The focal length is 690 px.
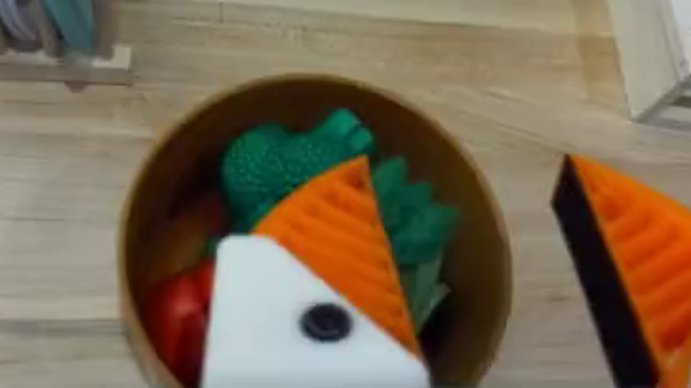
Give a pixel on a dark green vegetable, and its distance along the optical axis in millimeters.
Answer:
(286, 160), 239 millimeters

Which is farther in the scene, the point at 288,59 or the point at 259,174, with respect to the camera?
the point at 288,59

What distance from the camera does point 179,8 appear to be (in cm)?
38.5

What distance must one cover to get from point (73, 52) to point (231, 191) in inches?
5.82

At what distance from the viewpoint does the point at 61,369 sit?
11.57 inches

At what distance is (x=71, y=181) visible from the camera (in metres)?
0.328

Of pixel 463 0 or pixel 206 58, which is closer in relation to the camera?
pixel 206 58

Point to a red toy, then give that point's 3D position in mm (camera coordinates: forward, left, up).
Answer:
(181, 318), at (257, 61, -46)

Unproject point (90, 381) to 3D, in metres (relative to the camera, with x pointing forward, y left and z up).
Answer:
(0.295, 0.109, -0.080)

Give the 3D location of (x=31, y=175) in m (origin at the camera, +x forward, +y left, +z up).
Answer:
(0.324, 0.151, 0.009)

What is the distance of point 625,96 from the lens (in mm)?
439

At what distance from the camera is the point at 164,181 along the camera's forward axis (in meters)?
0.260

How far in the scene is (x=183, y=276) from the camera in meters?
0.263

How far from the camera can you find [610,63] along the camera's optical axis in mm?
447

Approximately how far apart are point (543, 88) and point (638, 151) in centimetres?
6.6

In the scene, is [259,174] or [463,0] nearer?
[259,174]

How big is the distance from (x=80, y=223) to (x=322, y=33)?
175 millimetres

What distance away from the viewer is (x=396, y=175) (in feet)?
0.770

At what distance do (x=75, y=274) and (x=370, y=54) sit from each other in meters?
0.204
